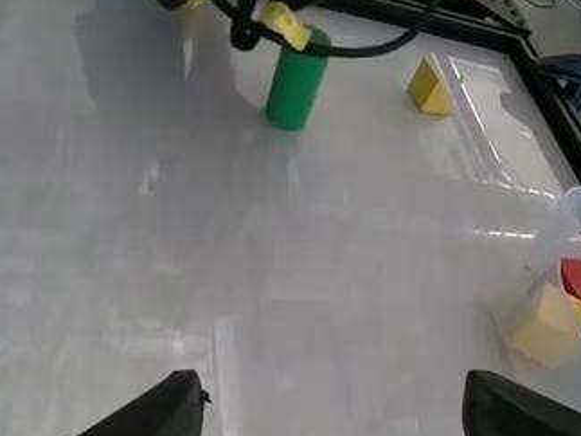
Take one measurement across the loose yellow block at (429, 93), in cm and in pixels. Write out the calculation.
Physical size ≈ 4.0 cm
Edges: (416, 71), (442, 114)
Size in the image = √((442 - 416)² + (114 - 71)²) = 50 px
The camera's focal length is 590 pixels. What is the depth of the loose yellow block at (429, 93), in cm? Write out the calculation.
Depth = focal length · physical size / size in the image = 590 · 4.0 / 50 = 47.2 cm
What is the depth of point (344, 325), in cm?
31.9
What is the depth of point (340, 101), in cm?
44.8
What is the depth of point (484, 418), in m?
0.096
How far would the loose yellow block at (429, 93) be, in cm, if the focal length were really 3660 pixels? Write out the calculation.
Depth = focal length · physical size / size in the image = 3660 · 4.0 / 50 = 292.8 cm
